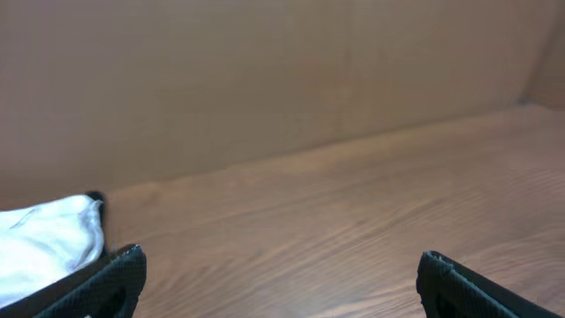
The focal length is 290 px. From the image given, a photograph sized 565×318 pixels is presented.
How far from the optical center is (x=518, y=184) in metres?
0.568

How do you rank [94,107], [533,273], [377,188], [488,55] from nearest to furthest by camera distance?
[533,273]
[94,107]
[377,188]
[488,55]

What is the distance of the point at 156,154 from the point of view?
1.891 ft

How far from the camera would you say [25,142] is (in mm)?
484

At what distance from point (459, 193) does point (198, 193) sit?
507 mm

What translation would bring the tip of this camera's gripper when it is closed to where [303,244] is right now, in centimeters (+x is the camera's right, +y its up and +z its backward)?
(3.2, -10.0, -36.0)

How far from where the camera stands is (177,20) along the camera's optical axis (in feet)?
1.524

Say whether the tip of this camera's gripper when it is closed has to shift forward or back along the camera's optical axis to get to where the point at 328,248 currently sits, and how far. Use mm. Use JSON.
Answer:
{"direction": "forward", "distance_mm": 352}

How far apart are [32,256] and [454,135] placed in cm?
85.9

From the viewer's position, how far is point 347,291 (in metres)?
0.387

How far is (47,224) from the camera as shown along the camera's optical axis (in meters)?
0.408

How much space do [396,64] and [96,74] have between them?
614mm

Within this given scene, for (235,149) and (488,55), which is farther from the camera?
(488,55)

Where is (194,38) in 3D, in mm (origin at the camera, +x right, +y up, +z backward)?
(-153, 208, -487)

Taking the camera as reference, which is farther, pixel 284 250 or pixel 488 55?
pixel 488 55

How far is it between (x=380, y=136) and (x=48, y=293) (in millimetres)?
747

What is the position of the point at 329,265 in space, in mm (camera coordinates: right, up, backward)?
(67, -155, -421)

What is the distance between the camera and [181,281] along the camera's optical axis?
40.4 cm

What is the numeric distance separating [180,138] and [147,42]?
184mm

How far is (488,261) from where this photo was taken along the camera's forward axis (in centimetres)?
42.0

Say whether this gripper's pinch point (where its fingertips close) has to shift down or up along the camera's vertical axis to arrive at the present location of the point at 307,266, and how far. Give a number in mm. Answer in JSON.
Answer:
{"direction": "down", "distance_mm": 122}

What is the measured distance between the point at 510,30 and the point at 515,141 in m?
0.297

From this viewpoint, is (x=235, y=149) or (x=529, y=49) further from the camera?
(x=529, y=49)

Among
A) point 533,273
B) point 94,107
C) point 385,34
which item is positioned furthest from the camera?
point 385,34

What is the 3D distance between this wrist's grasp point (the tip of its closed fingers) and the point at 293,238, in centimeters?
38.1

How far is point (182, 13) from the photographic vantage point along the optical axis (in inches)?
18.18

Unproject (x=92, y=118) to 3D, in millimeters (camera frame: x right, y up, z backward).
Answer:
(-337, 72, -500)
